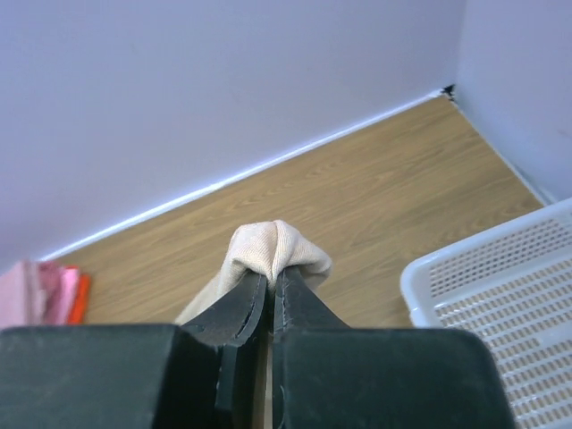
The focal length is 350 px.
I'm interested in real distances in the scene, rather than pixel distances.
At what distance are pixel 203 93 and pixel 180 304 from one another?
37.8 centimetres

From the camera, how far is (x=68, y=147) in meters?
0.609

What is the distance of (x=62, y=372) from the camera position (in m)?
0.031

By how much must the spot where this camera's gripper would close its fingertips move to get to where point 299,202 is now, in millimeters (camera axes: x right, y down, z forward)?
(29, -48, 542)

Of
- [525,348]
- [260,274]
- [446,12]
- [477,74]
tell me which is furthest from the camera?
[477,74]

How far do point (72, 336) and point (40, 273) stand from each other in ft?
2.599

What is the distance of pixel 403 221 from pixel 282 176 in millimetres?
260

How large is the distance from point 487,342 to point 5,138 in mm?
792

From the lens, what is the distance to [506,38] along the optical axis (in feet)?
1.816

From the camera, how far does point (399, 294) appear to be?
55.1 centimetres

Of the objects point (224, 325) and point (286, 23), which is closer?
point (224, 325)

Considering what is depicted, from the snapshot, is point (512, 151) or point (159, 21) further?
point (512, 151)

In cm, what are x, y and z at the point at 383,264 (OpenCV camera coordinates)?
(15.8, 7.9, 58.1)

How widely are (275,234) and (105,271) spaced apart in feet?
2.351

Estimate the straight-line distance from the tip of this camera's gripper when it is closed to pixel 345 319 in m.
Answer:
0.439

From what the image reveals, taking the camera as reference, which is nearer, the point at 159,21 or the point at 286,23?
the point at 159,21

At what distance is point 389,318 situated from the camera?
536mm

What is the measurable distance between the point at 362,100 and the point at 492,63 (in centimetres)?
23.3

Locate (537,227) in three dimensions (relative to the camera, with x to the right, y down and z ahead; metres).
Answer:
(0.329, 0.014, 0.460)

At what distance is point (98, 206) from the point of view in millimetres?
735

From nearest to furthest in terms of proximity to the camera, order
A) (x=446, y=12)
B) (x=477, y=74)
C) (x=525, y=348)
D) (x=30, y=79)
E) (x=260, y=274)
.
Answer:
(x=260, y=274) → (x=525, y=348) → (x=30, y=79) → (x=446, y=12) → (x=477, y=74)

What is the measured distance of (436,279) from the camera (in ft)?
1.595

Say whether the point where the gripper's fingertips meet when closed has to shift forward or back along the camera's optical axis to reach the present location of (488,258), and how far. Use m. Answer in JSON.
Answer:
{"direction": "forward", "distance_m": 0.334}

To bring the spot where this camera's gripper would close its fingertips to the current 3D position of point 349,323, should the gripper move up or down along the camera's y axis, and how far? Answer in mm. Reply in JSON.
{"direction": "down", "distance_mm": 146}

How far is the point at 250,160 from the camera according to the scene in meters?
0.755

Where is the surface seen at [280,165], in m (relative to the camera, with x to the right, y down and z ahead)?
(-0.016, -0.109, 0.753)

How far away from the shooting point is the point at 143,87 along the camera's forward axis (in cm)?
56.3
